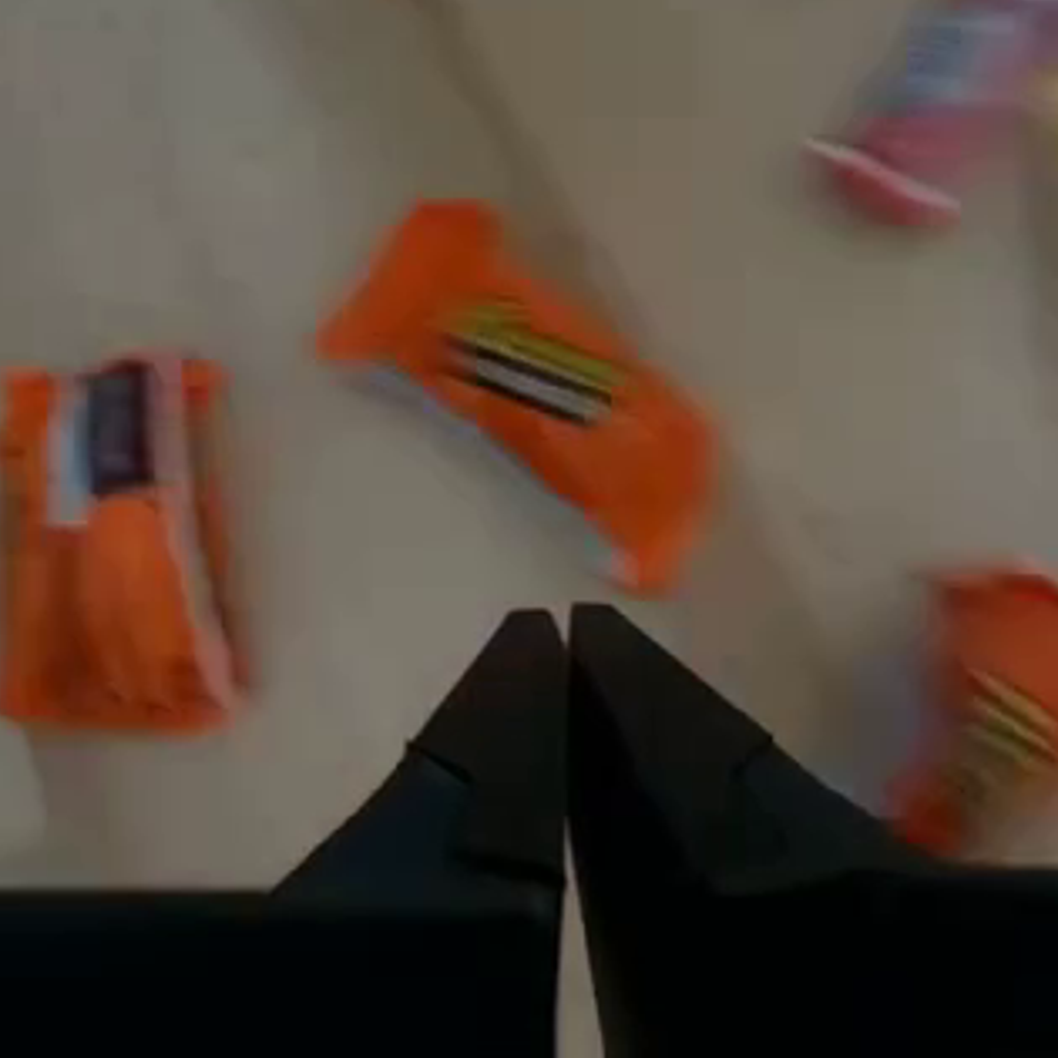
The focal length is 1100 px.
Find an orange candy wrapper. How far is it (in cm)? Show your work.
Location: (448, 320)
Endpoints: (377, 260), (703, 508)
Apparent size = sqrt((703 - 377)^2 + (508 - 260)^2) = 410 px
Actual size ≈ 7.7 cm
Distance = focal length * actual size / apparent size = 1100 * 7.7 / 410 = 20.7 cm
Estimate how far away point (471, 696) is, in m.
0.082
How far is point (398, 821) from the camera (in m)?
0.064
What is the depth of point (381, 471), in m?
0.207
